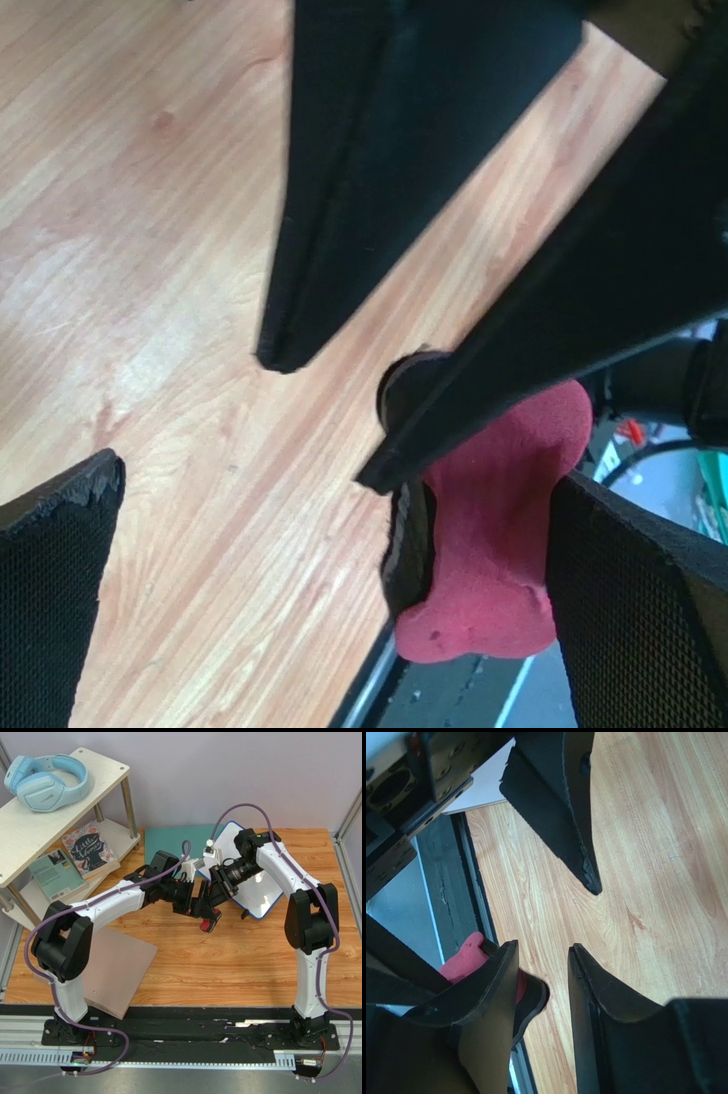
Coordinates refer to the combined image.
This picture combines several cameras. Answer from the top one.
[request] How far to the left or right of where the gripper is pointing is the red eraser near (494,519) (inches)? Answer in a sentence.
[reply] The TCP must translate sideways to align with the red eraser near (494,519), by 1.3 inches to the right.
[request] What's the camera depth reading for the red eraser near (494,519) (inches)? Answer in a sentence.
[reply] The estimated depth of the red eraser near (494,519) from the camera is 5.2 inches.
